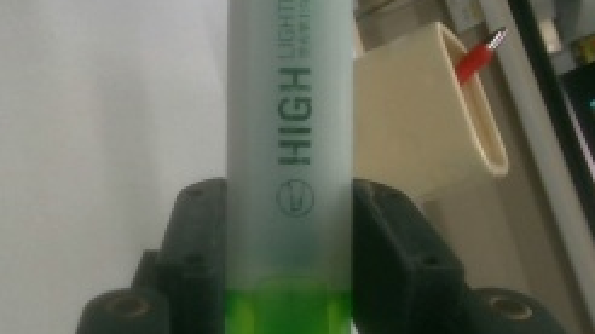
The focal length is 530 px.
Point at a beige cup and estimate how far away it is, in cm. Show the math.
Location: (429, 139)
Opposite edges: (393, 41), (439, 191)
Size in the image = sqrt((439 - 393)^2 + (191 - 41)^2) = 157 px
True size: about 8.1 cm
Distance from the camera = focal length * true size / size in the image = 530 * 8.1 / 157 = 27.3 cm
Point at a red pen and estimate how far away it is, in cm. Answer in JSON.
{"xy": [475, 59], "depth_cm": 30.3}
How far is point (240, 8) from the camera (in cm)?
8.5
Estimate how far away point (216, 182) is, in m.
0.095
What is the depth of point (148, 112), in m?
0.240
